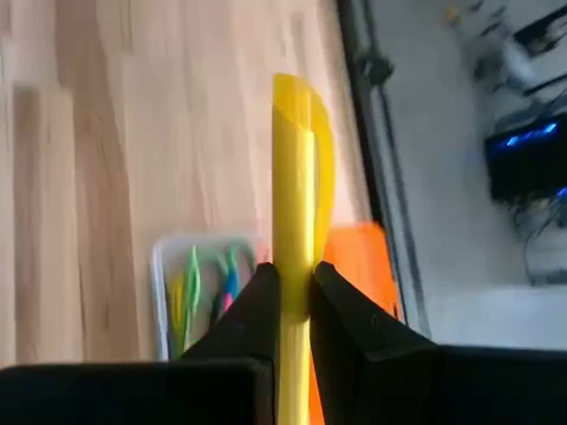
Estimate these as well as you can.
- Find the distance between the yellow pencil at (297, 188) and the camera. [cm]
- Around 10 cm
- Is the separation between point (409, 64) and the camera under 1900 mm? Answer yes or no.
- No
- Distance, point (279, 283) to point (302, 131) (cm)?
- Around 4 cm
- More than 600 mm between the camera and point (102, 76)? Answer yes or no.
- No
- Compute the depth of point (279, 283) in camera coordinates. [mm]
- Around 93 mm
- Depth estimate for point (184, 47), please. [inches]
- Around 16 in
